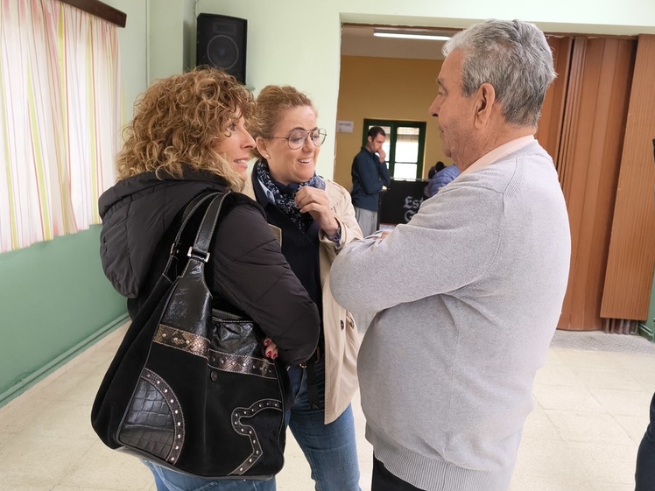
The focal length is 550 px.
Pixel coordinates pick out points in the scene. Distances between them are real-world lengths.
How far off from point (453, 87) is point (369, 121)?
8.65 meters

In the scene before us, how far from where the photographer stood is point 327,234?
4.23 ft

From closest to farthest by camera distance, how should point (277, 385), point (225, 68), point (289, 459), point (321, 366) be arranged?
point (277, 385)
point (321, 366)
point (289, 459)
point (225, 68)

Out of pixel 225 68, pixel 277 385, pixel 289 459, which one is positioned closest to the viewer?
pixel 277 385

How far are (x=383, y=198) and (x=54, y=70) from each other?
4398mm

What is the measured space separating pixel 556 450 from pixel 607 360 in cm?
157

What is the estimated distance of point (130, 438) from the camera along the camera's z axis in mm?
916

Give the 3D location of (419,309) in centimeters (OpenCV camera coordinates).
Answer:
(17, 12, 99)

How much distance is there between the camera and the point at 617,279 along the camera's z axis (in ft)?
14.2

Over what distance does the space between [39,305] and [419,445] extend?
8.51 feet

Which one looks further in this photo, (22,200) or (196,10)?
(196,10)

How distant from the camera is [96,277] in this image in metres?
3.57

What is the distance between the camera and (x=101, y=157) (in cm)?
346

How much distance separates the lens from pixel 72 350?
3301 mm

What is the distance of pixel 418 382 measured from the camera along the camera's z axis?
3.26 ft

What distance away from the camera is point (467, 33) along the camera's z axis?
99 centimetres

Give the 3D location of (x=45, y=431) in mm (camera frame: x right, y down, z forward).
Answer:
(-1308, 861, 2560)

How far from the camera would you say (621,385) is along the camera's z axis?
11.3ft

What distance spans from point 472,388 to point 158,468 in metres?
0.64

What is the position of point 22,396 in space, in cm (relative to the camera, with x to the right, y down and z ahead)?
(-156, 78, 283)

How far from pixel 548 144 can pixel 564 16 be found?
95 cm

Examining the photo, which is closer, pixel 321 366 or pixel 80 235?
pixel 321 366
